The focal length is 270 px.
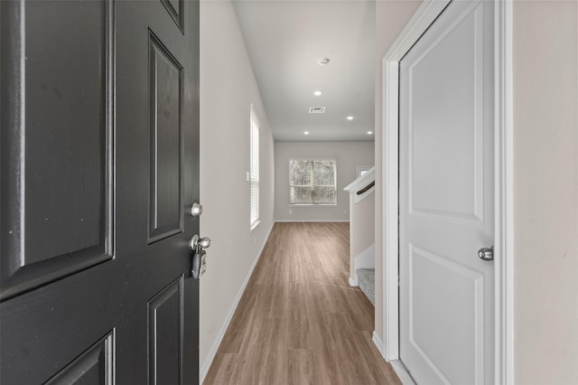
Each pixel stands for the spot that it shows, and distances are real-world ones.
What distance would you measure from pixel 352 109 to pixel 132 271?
18.4 ft

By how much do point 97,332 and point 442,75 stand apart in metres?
1.53

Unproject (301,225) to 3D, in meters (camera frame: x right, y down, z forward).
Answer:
(0.38, 1.03, 8.40)

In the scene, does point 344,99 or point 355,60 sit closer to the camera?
point 355,60

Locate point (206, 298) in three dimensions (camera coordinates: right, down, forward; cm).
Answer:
(-50, 64, 161)

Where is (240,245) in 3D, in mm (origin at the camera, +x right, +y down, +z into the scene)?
(-496, 543, 2760)

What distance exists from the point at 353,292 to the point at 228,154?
1.89 m

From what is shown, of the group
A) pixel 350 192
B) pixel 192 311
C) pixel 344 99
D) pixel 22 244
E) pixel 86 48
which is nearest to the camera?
pixel 22 244

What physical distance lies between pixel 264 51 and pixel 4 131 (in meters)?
3.25

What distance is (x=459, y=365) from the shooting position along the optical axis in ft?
3.76

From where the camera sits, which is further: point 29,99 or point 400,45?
point 400,45

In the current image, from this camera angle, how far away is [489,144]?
3.22ft

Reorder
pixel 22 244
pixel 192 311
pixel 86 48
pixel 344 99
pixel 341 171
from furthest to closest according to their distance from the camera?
1. pixel 341 171
2. pixel 344 99
3. pixel 192 311
4. pixel 86 48
5. pixel 22 244

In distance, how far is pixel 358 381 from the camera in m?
1.51

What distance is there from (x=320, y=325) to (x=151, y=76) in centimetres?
207

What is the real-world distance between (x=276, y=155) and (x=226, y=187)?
7048 mm

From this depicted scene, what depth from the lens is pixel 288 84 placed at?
4184 mm

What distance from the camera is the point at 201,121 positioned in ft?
4.99

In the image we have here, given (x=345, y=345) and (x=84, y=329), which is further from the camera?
(x=345, y=345)

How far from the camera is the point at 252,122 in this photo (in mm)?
3871

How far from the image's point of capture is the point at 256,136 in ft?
14.3

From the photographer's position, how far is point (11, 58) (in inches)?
13.4

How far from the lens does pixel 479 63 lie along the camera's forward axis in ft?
3.36
